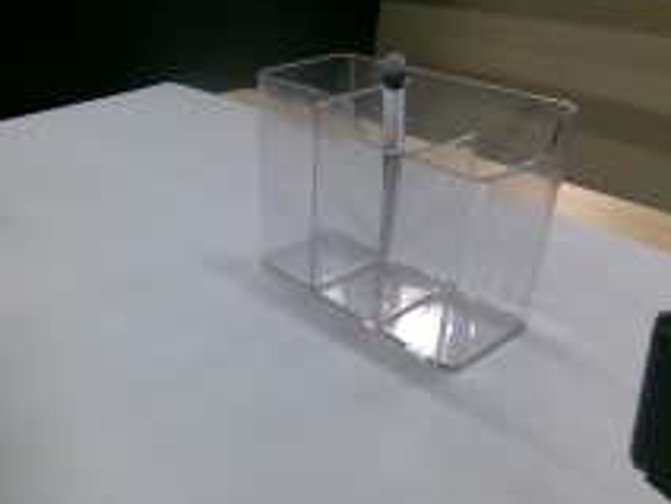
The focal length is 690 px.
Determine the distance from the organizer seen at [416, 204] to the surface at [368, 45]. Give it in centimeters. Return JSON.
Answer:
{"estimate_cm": 121.3}
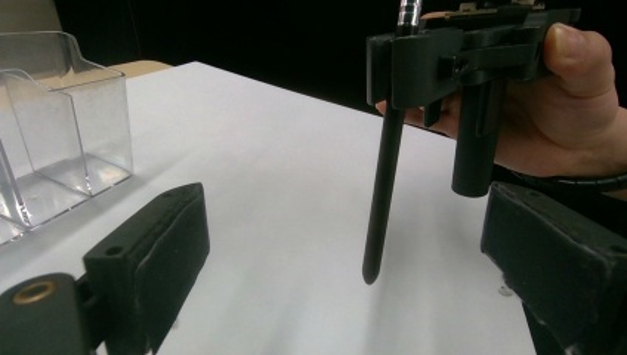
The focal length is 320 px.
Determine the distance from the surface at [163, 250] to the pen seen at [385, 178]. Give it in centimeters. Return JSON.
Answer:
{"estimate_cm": 8.2}
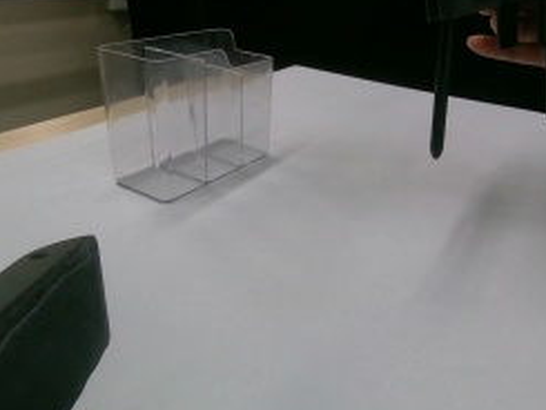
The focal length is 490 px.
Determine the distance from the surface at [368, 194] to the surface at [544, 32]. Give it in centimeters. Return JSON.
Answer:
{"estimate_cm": 16.0}
